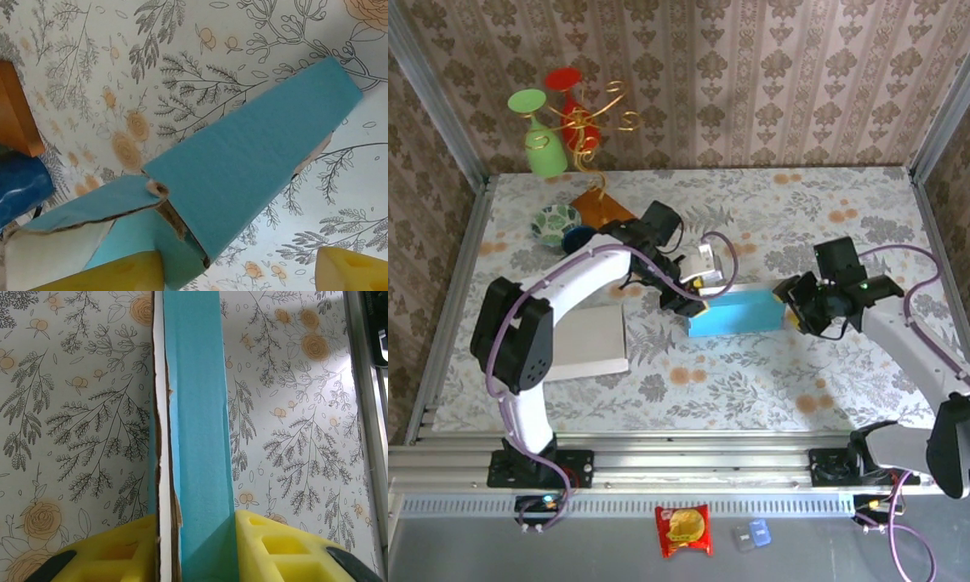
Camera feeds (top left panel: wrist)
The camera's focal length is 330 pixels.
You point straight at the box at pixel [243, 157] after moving 0.1 cm to the right and 2.2 cm up.
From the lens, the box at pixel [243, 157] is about 10.5 cm away.
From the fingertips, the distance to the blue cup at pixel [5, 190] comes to 43.1 cm.
